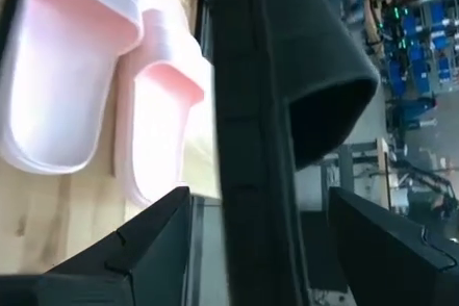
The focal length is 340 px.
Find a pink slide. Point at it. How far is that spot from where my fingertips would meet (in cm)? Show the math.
Where the fingertips would meet: at (268, 201), depth ≈ 10.9 cm
Pink slide: at (76, 30), depth ≈ 28.2 cm
Ahead = object depth − fingertip depth = 28.2 − 10.9 = 17.3 cm
Right of the fingertips ≈ -14.4 cm
Down from the fingertips ≈ -11.3 cm
Straight-line distance = √(ahead² + right² + down²) = √(17.3² + (-14.4)² + (-11.3)²) = 25.2 cm
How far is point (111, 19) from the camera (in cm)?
28.5
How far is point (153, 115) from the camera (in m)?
0.355
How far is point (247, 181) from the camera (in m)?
0.114
